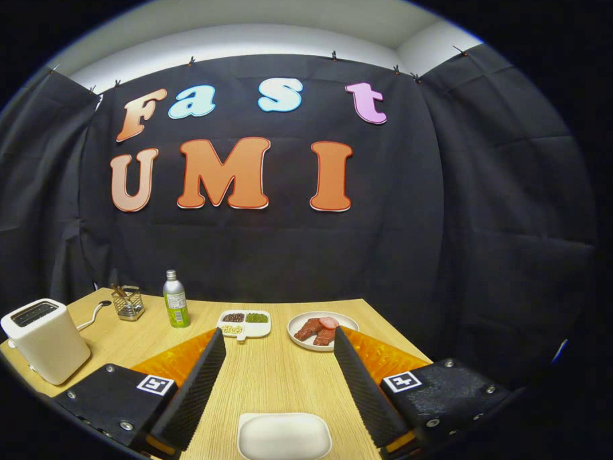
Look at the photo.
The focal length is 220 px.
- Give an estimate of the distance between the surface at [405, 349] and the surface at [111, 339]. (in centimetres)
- I get 76.7 centimetres.
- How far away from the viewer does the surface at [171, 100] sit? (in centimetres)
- Roughly 70.7 centimetres.
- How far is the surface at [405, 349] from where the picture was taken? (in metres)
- 0.436 metres, roughly.
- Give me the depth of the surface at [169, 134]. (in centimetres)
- The depth is 72.3 centimetres.
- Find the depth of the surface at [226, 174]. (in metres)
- About 0.752 metres from the camera.
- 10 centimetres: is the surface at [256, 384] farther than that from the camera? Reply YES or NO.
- YES
